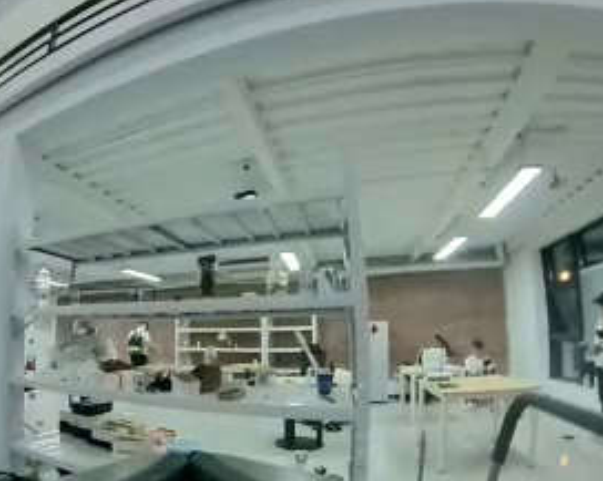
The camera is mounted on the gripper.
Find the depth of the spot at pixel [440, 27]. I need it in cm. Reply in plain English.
Measured from the camera, the spot at pixel [440, 27] is 154.2 cm away.

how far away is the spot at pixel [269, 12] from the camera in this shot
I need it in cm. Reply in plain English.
The spot at pixel [269, 12] lies at roughly 153.7 cm from the camera.

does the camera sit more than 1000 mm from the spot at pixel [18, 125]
yes

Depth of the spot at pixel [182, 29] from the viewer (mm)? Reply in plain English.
The distance from the camera to the spot at pixel [182, 29] is 1600 mm.

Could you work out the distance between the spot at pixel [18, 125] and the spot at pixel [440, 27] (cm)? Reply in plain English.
The actual distance between the spot at pixel [18, 125] and the spot at pixel [440, 27] is close to 251.7 cm.

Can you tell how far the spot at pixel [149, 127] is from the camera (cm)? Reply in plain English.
The estimated depth of the spot at pixel [149, 127] from the camera is 241.4 cm.

